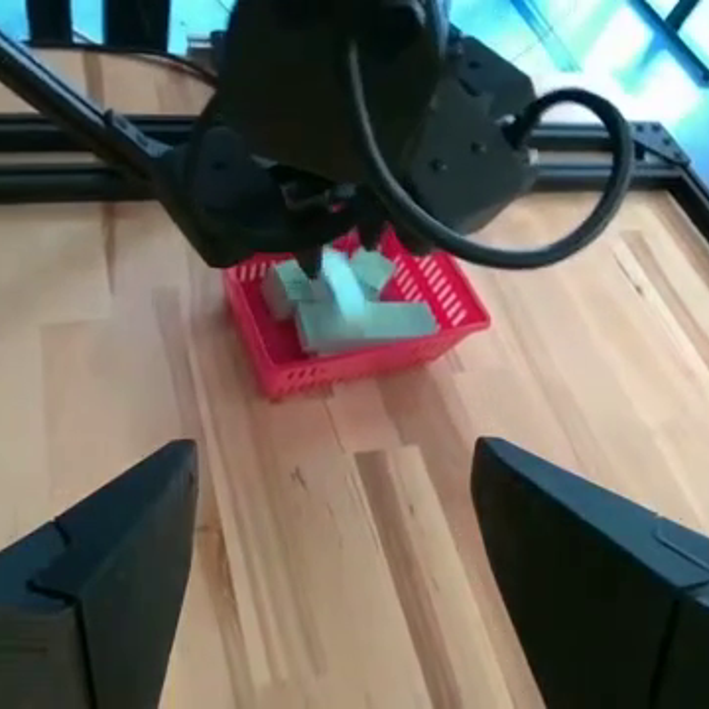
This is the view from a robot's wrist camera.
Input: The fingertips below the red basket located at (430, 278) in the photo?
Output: Yes.
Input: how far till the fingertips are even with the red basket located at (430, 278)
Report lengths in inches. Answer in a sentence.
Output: The forward distance from the fingertips along the gripper's pointing direction to the red basket located at (430, 278) is 13.1 in.
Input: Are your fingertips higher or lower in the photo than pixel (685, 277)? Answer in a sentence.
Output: In the photo, the fingertips appear lower than pixel (685, 277).
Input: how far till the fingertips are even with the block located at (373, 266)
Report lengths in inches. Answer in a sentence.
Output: The forward distance from the fingertips along the gripper's pointing direction to the block located at (373, 266) is 13.2 in.
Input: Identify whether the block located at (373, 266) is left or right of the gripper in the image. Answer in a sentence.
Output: With the gripper as reference, the block located at (373, 266) sits to the right.
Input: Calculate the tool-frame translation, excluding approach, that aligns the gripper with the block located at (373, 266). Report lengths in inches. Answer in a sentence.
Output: The in-plane displacement from the gripper axis to the block located at (373, 266) amounts to 2.0 in right and 1.6 in down.
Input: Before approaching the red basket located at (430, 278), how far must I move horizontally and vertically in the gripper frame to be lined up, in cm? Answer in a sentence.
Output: The sideways and vertical offset from the gripper's axis to the red basket located at (430, 278) is 8.9 cm right and 4.9 cm down.
